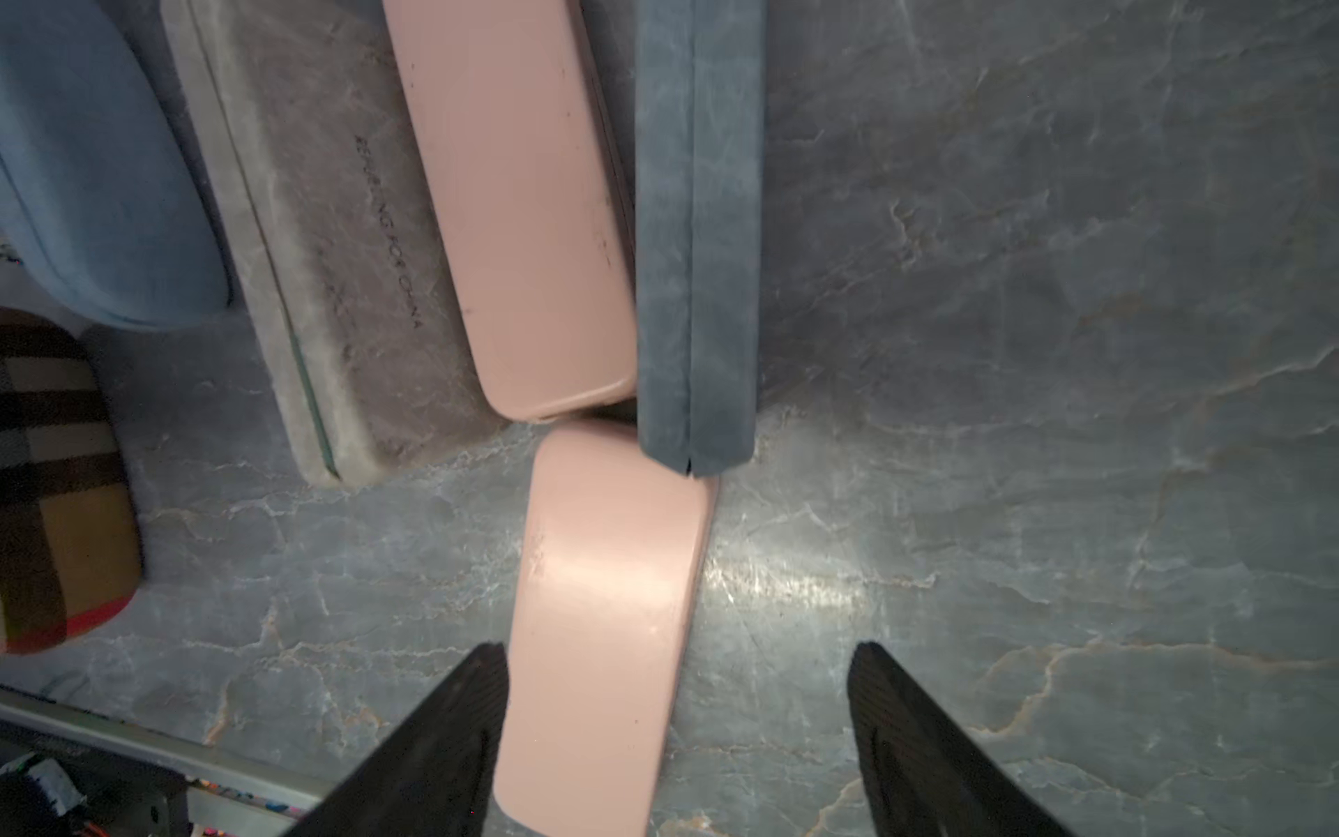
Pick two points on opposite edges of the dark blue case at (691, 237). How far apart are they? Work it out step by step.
True size ≈ 3.3 cm
Opposite edges: (637, 237), (761, 239)
Size in pixels = √((761 − 637)² + (239 − 237)²) = 124 px
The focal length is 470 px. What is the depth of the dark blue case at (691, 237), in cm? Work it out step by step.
Depth = focal length × true size ÷ size in pixels = 470 × 3.3 ÷ 124 = 12.5 cm
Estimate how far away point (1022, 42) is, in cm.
15.8
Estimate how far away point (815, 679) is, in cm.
19.3
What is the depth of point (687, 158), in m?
0.121
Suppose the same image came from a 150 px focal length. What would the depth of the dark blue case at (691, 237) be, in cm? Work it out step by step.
Depth = focal length × true size ÷ size in pixels = 150 × 3.3 ÷ 124 = 4.0 cm
